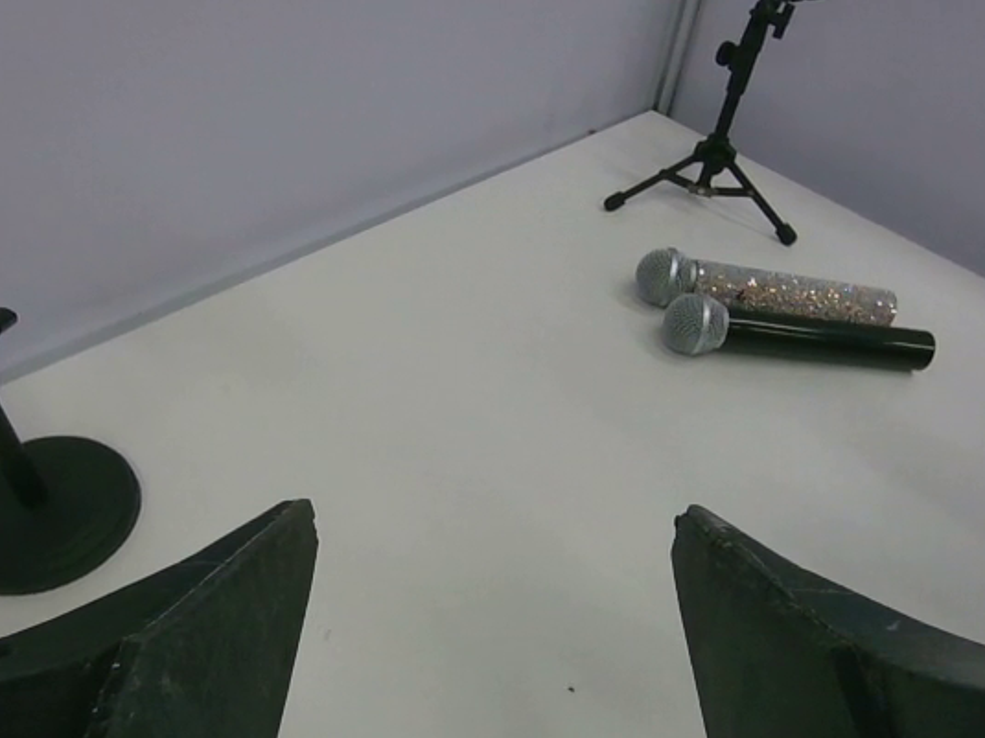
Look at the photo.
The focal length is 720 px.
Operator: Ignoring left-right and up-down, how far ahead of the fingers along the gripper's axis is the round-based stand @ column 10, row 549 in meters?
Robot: 0.13
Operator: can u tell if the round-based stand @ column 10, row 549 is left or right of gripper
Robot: left
